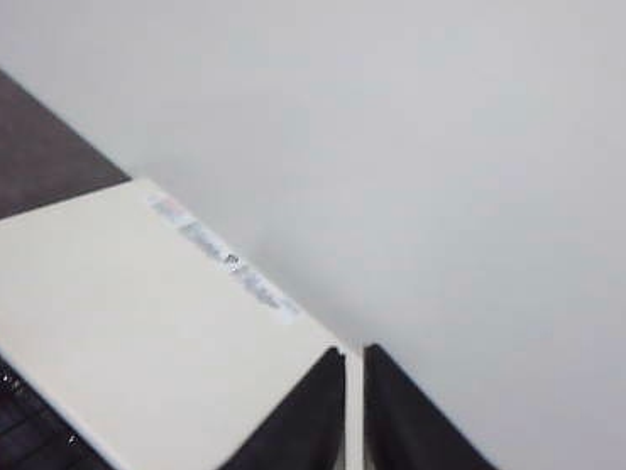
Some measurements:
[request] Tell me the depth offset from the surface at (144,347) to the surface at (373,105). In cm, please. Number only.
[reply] 30
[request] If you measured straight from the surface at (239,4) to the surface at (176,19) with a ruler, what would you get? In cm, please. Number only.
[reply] 8
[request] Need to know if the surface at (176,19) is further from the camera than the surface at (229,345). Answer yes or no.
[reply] yes
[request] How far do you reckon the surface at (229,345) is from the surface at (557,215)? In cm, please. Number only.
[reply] 36
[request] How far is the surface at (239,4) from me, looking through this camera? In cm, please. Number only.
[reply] 81
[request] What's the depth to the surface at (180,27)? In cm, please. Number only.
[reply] 85
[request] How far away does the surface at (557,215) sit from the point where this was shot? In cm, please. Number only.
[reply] 70
